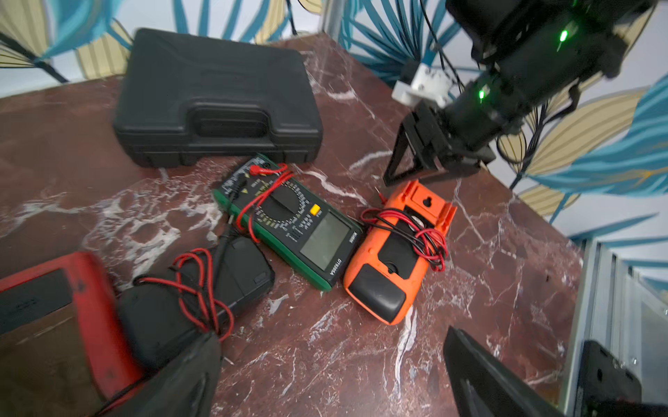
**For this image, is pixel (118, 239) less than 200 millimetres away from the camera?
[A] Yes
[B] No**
B

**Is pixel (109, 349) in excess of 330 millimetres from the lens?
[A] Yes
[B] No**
B

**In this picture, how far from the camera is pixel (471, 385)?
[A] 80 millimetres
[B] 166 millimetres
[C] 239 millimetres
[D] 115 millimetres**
A

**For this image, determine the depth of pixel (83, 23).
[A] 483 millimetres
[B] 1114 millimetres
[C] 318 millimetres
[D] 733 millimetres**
C

